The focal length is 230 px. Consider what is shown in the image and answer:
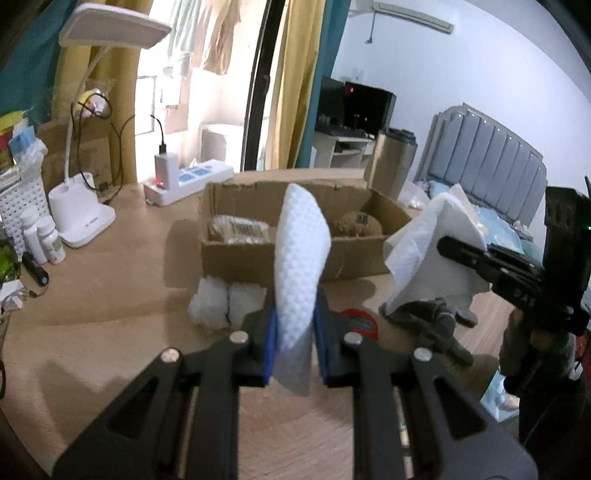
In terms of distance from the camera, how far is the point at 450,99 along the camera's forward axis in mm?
1420

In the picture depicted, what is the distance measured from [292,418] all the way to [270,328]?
0.365ft

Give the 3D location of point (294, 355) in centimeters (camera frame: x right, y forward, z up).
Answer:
(0.0, 9.1, -5.1)

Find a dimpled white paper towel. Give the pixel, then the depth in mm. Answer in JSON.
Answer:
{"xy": [299, 259], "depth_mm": 106}

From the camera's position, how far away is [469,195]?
169.8 centimetres

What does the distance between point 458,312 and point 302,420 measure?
22.9 centimetres

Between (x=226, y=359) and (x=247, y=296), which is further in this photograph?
(x=247, y=296)

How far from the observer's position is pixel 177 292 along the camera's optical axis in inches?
8.24

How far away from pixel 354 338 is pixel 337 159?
1.541 m

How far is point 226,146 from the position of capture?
7.091 feet

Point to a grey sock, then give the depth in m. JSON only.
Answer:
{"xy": [440, 325], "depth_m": 0.194}

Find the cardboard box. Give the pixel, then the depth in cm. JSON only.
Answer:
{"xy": [236, 255], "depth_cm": 19.1}

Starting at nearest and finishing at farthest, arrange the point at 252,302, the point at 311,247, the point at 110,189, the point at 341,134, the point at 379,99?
the point at 311,247 < the point at 252,302 < the point at 110,189 < the point at 341,134 < the point at 379,99

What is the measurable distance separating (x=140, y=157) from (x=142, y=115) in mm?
443

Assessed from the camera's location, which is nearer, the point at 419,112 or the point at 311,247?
the point at 311,247

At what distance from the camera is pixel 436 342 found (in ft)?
0.571

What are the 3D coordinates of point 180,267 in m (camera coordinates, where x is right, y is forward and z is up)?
(-0.132, 0.238, -0.034)

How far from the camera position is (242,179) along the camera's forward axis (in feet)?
1.543

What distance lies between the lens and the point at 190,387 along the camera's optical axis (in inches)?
2.40

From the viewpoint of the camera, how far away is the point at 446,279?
175mm

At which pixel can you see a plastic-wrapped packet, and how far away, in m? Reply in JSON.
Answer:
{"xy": [238, 231], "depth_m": 0.240}

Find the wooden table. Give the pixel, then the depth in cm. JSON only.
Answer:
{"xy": [111, 295], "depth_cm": 17.9}
